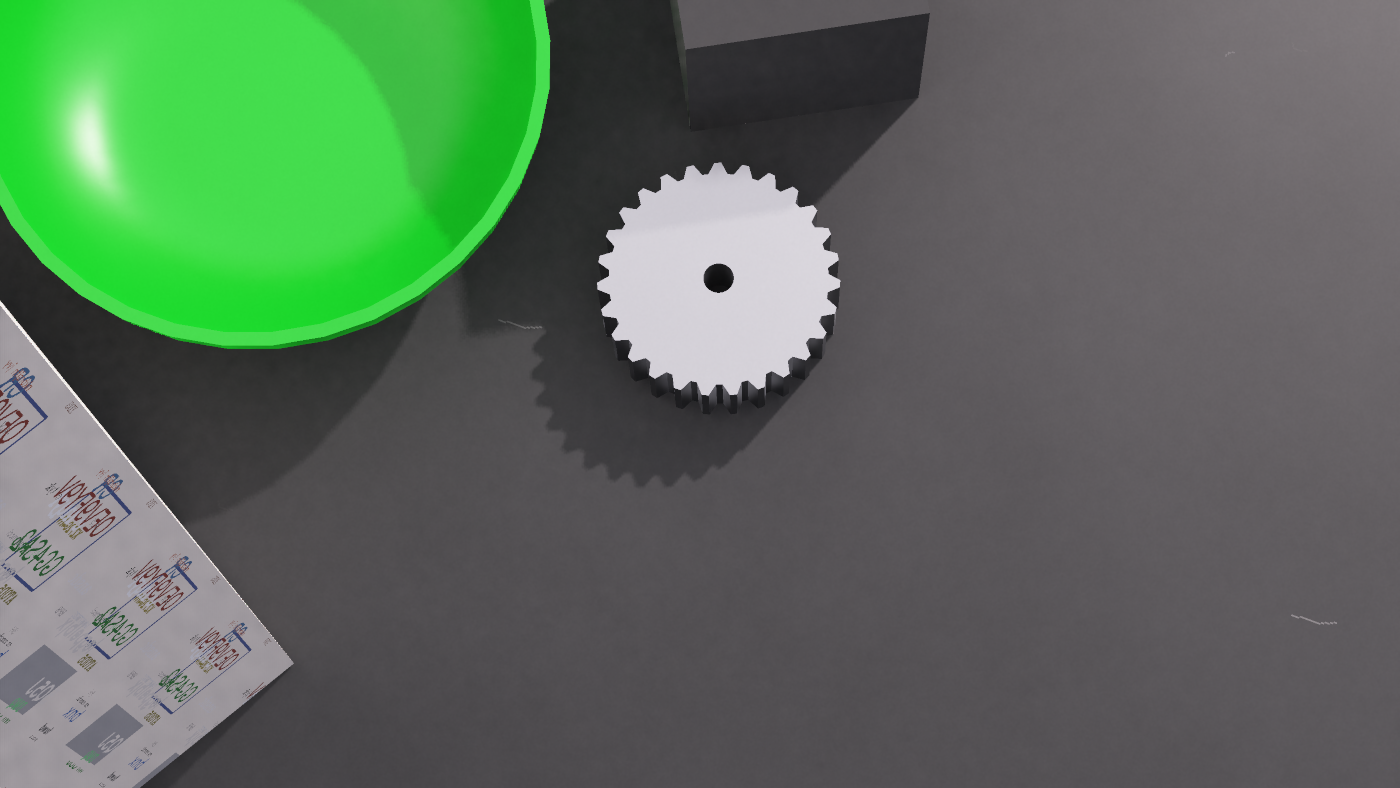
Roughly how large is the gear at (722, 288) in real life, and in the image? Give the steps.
Actual span ≈ 5.3 cm
Endpoints: (597, 288), (839, 288)
Apparent span = 839 − 597 = 242 px
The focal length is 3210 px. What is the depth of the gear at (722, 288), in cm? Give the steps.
Distance = focal length × actual span / apparent span = 3210 × 5.3 / 242 = 70.3 cm
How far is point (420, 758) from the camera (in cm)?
69.8
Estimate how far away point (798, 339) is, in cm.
70.3
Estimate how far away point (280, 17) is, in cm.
73.8
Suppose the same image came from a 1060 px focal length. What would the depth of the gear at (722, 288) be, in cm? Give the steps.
Distance = focal length × actual span / apparent span = 1060 × 5.3 / 242 = 23.2 cm
